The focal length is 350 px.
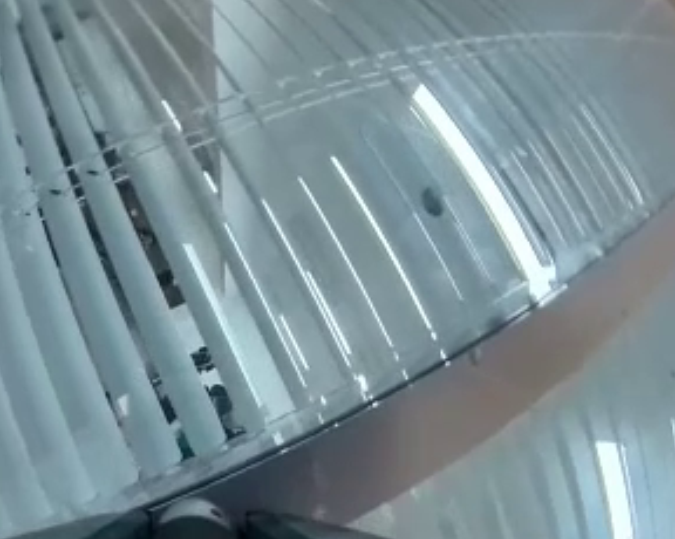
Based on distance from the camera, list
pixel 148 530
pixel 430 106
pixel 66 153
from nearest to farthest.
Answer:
pixel 148 530 < pixel 66 153 < pixel 430 106

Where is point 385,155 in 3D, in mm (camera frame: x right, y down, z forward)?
(25, -57, 189)

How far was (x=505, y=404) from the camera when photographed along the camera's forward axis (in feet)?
0.431

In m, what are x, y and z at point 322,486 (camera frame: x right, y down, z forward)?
(-0.001, 0.069, 0.103)

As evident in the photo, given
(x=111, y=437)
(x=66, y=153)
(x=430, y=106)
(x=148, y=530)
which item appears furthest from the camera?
(x=430, y=106)

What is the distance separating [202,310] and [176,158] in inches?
3.15

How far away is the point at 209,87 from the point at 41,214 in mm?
113

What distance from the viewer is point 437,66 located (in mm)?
229

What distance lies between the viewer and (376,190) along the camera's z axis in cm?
17.8

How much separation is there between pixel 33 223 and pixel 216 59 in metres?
0.138

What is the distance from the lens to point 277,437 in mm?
113

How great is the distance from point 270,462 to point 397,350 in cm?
6.9

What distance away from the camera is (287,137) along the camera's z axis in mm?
179

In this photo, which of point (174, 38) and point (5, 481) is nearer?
point (5, 481)

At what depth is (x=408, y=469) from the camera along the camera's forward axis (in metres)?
0.113

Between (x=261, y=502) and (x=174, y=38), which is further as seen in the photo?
(x=174, y=38)

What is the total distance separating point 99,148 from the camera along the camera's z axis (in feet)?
0.502

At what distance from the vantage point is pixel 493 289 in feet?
0.549

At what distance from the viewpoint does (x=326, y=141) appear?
184mm

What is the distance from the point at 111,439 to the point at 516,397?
6.23 inches

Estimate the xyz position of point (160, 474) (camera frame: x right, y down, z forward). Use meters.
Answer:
(-0.060, 0.074, 0.102)

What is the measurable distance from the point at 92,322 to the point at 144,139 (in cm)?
9.7

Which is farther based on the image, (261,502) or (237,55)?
(237,55)
